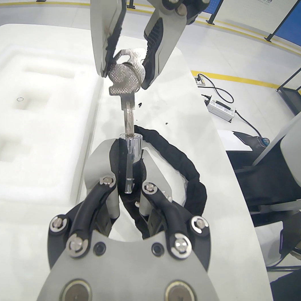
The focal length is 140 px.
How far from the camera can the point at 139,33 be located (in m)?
1.755

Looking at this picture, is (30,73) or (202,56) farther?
(202,56)

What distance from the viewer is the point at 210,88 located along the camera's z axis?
1.522 m

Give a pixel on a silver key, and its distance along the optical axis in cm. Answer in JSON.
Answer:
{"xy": [125, 76], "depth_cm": 8.9}

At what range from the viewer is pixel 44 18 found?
143.6 centimetres

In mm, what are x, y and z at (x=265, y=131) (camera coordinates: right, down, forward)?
(1128, -189, 1449)

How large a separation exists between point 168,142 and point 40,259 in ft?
0.837

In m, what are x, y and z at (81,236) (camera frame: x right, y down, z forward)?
(-0.030, 0.038, 0.055)

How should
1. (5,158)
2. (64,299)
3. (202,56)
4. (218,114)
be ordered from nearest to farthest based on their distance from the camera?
(64,299)
(5,158)
(218,114)
(202,56)

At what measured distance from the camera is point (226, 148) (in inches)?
24.68

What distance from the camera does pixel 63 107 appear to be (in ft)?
0.682

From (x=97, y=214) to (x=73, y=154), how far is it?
0.438 ft

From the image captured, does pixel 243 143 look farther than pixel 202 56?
No

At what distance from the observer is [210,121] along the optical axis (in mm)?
353

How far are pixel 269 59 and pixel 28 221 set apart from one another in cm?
372.4

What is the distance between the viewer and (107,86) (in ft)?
1.014

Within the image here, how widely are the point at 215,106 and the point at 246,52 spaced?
196.5 centimetres

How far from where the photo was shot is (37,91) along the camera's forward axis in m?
0.209
